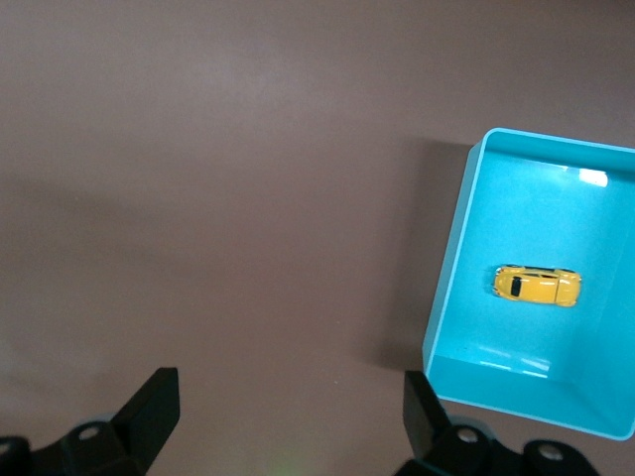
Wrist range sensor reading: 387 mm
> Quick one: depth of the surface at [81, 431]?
Roughly 10.5 cm.
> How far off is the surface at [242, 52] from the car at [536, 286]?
Roughly 50.6 cm.
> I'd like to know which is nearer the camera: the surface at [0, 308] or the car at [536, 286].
The car at [536, 286].
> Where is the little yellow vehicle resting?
Inside the blue bin
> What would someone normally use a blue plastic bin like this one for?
It is normally used for holding or storing small items.
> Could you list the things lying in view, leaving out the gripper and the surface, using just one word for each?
bin, car
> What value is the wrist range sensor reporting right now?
The wrist range sensor is reporting 387 mm.
